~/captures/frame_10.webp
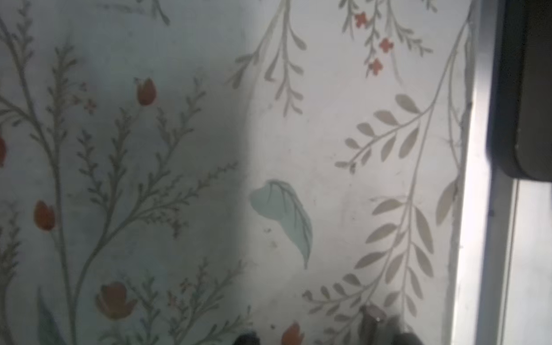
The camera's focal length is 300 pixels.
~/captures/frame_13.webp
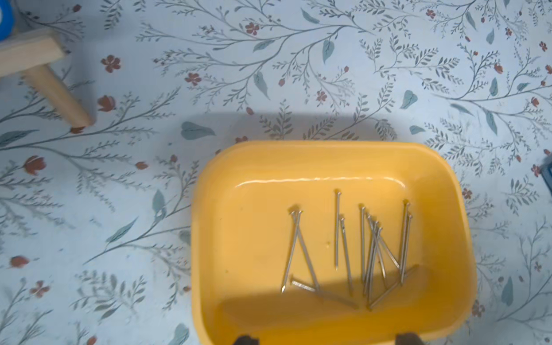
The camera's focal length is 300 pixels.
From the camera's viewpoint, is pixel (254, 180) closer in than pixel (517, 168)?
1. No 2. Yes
2
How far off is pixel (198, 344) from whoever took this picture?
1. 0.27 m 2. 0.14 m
1
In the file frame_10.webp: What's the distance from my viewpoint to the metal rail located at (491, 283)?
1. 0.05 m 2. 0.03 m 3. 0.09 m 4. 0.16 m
3
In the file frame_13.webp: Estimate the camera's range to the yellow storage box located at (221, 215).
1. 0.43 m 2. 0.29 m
2
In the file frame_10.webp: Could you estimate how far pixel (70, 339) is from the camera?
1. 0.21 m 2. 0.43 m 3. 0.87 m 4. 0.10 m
4
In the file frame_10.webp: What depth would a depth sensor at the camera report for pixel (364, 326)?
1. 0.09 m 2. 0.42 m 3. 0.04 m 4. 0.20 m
1
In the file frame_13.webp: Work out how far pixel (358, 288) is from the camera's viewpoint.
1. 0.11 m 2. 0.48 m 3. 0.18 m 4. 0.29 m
4
